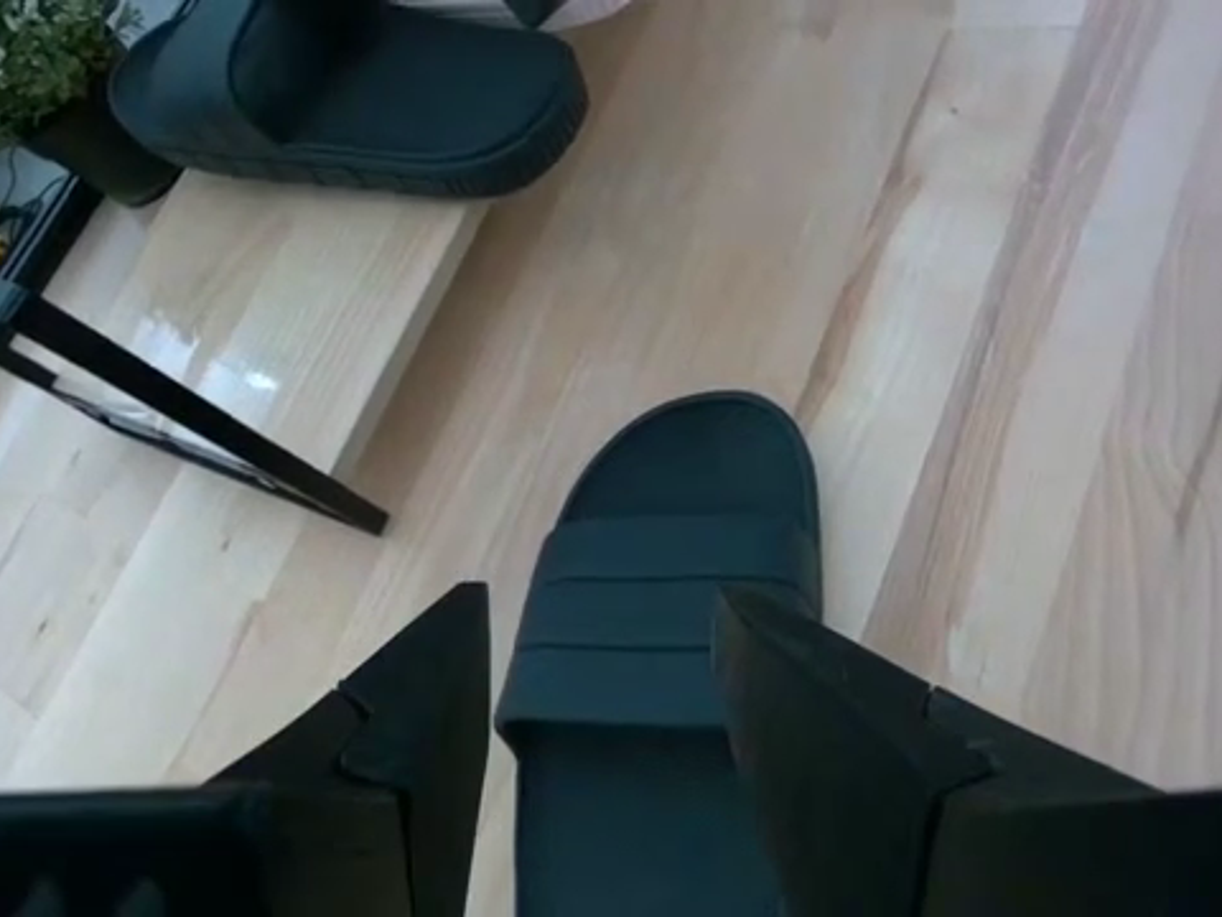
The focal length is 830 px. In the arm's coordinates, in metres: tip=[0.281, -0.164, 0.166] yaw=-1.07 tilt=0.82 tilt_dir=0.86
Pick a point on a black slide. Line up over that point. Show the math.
Black slide: at (355, 92)
Where the gripper would land: (757, 731)
Gap right in the image ≈ -0.136 m
Gap up in the image ≈ 0.270 m
Image right, in the arm's axes = (cos(yaw), sin(yaw)) = (cos(-1.07), sin(-1.07)) = (0.480, -0.877)
Image up, in the arm's axes = (-sin(yaw), cos(yaw)) = (0.877, 0.480)
Move = gap right × image right + gap up × image up = -0.136 × (0.480, -0.877) + 0.270 × (0.877, 0.480) = (0.172, 0.249) m
New position = tip + move = (0.281, -0.164) + (0.172, 0.249) = (0.453, 0.085) m
Length of the move = √(0.172² + 0.249²) = 0.303 m
Lined up before moving (within 0.02 m)? 0.303 ≥ 0.02, so no
